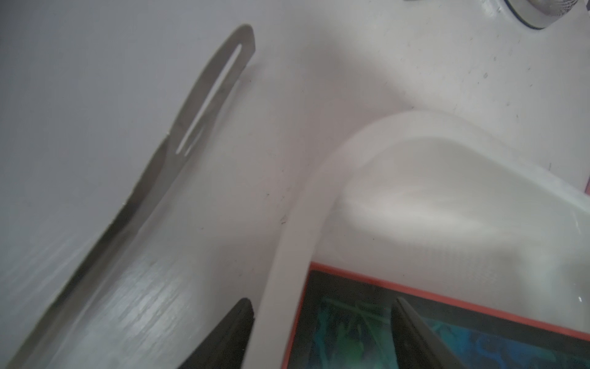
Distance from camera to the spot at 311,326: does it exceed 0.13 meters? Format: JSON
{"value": false}
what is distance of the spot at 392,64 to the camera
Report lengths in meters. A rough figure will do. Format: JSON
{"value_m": 0.15}
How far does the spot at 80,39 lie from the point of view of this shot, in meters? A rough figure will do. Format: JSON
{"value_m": 0.09}
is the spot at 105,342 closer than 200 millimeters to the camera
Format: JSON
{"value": true}
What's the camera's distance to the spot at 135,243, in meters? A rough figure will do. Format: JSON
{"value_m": 0.09}
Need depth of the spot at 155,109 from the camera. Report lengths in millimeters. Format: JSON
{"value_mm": 96}
